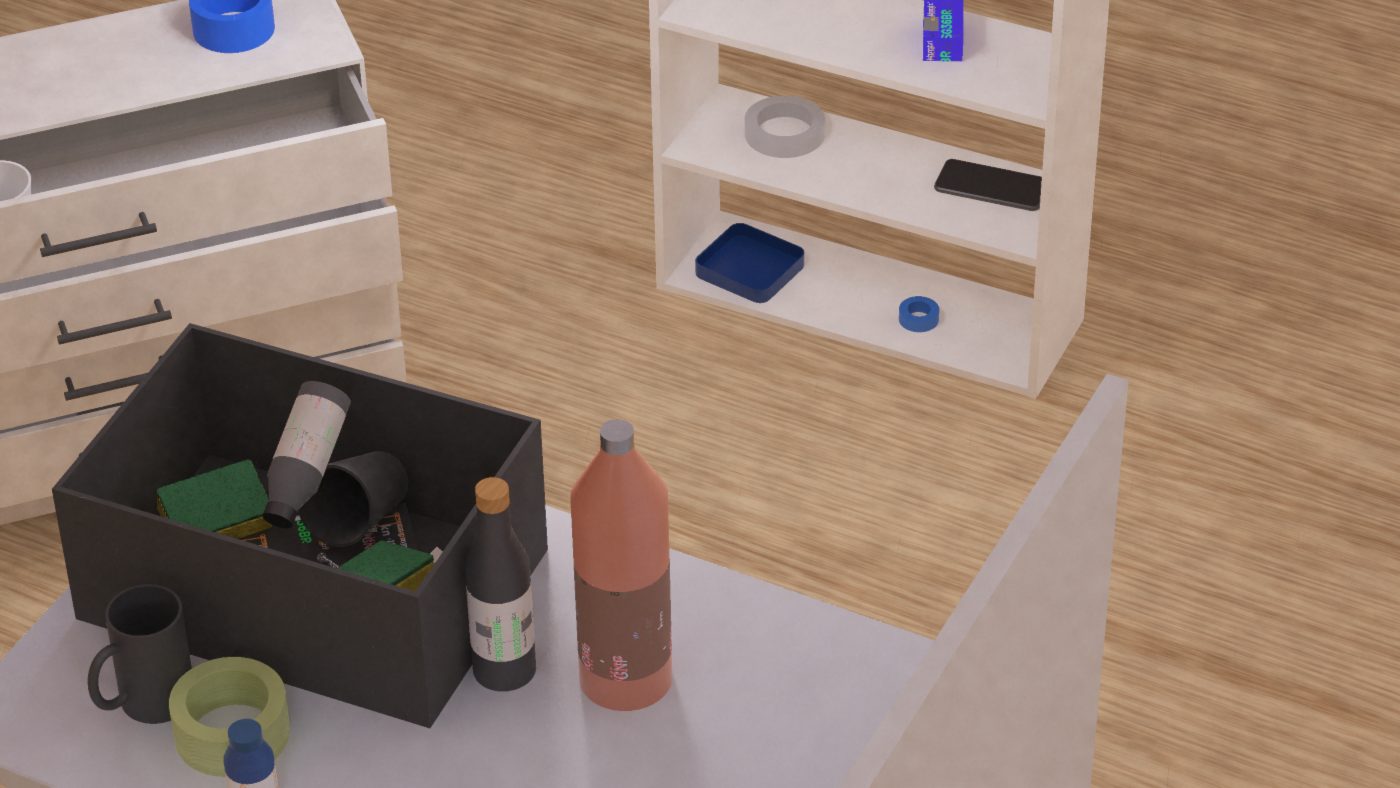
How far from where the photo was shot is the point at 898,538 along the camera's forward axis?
4.36m

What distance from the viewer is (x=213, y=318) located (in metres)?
4.12

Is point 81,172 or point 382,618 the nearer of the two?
point 382,618

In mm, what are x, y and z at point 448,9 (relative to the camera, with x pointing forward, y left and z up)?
(5267, 388, 594)

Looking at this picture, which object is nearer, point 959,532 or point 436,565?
point 436,565

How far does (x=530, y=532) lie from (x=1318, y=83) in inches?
86.33

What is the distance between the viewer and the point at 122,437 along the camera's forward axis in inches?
128.44

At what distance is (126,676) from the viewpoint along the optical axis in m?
3.14

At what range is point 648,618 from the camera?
3109 millimetres

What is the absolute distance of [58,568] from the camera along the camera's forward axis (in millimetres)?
4336

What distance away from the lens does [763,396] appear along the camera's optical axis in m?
4.57

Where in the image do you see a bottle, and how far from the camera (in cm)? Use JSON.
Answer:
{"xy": [249, 757], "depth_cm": 301.4}

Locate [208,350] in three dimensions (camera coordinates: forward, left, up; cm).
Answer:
(335.3, 48.3, 4.3)

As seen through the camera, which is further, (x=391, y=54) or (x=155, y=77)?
(x=391, y=54)

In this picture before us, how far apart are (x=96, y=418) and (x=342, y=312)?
12.94 inches

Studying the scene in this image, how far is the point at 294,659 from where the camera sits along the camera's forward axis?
10.438 ft

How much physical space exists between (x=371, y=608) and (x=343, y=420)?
0.23 m

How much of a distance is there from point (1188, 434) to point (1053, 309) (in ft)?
0.80
